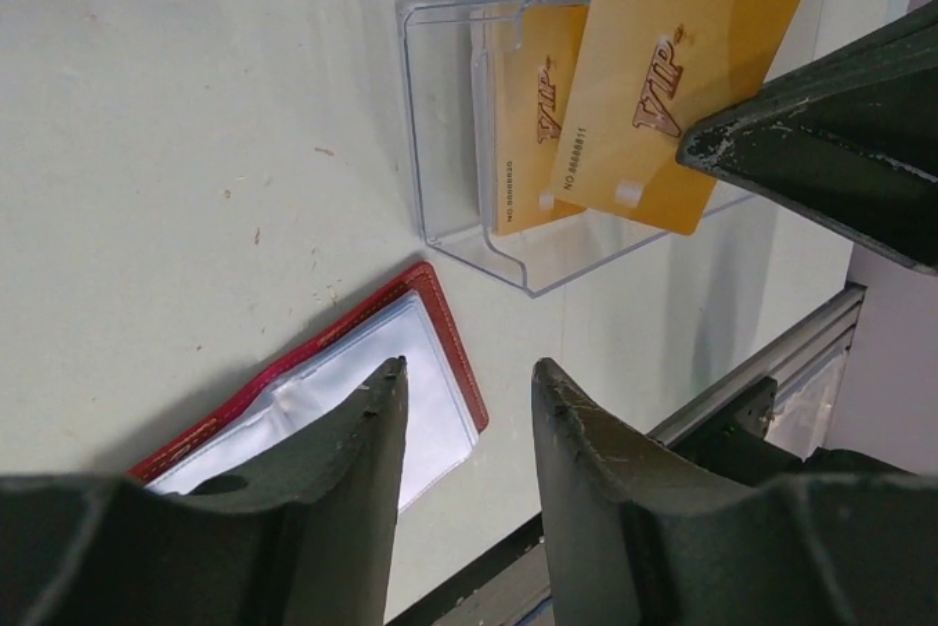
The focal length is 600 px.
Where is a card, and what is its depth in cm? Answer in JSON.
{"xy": [533, 40], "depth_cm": 22.3}
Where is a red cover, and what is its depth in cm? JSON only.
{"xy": [415, 280], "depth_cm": 24.8}
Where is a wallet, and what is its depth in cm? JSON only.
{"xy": [399, 324], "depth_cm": 23.9}
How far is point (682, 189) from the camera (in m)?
0.199
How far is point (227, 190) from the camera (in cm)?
19.0
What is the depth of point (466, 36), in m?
0.230
